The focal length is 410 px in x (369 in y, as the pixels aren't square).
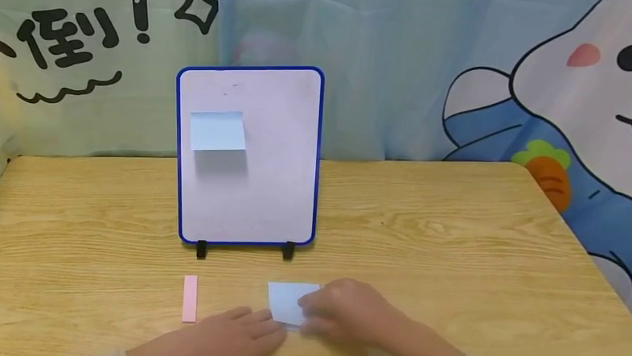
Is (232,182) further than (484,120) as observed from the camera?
No

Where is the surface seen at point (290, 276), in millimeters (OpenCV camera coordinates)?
(-41, 168, 650)

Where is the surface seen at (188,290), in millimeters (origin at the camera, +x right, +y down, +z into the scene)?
(-188, 188, 595)

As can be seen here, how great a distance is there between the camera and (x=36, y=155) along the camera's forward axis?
27.41 inches

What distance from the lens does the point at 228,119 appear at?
0.59 m

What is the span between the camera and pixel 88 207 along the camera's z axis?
2.149 feet

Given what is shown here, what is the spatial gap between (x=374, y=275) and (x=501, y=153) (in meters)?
0.41

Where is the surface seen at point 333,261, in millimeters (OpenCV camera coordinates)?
(23, 146, 684)

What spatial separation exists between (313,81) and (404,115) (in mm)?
240

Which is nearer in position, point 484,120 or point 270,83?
point 270,83

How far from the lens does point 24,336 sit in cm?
49.6

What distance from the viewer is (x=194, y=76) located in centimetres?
56.4

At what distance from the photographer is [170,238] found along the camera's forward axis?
649 millimetres

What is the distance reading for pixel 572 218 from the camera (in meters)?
0.86

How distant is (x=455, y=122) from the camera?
32.93 inches

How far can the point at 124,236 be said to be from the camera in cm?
63.4

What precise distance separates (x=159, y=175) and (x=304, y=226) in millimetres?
300

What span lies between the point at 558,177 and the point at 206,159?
0.65 m

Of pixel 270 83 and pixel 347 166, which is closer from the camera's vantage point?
pixel 270 83

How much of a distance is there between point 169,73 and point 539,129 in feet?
2.19

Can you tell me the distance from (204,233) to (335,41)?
0.38 m
